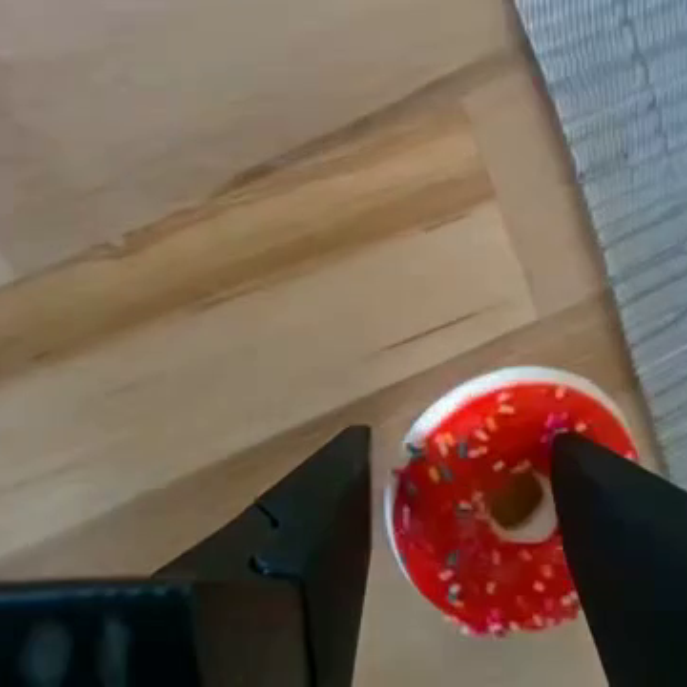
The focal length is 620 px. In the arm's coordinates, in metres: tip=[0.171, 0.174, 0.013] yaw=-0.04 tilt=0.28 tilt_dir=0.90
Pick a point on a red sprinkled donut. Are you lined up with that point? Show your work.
Red sprinkled donut: pixel (497, 500)
Spot straight below the gripper: (472, 456)
Error right in the image ≈ 0.005 m
Error up in the image ≈ -0.010 m
Image right, in the arm's axes = (cos(yaw), sin(yaw)) = (cos(-0.04), sin(-0.04)) = (0.999, -0.040)
Image up, in the arm's axes = (-sin(yaw), cos(yaw)) = (0.040, 0.999)
Move = error right × image right + error up × image up = 0.005 × (0.999, -0.040) + (-0.010) × (0.040, 0.999) = (0.005, -0.010) m
New position = tip + move = (0.171, 0.174) + (0.005, -0.010) = (0.176, 0.164) m
Length of the move = √(0.005² + (-0.010)²) = 0.011 m
Lined up (within 0.02 m)? 0.011 < 0.02, so yes
